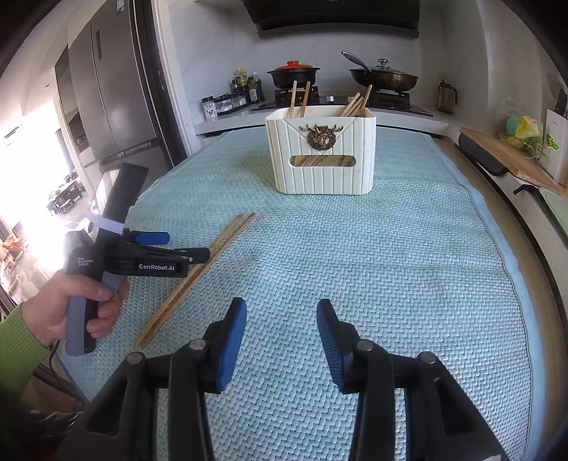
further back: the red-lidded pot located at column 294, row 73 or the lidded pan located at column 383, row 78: the red-lidded pot
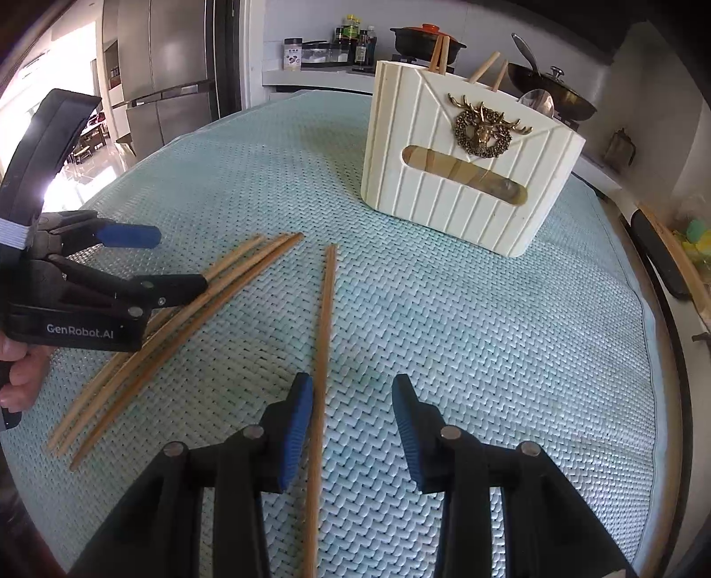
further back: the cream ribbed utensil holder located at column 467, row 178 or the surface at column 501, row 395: the cream ribbed utensil holder located at column 467, row 178
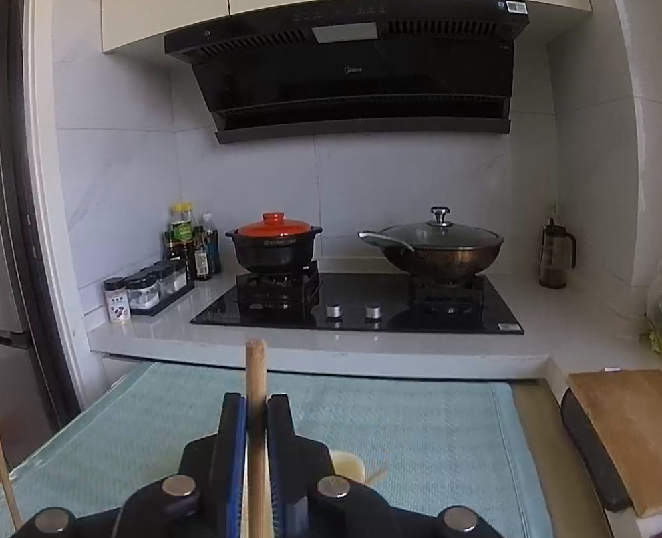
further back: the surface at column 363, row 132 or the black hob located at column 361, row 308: the surface at column 363, row 132
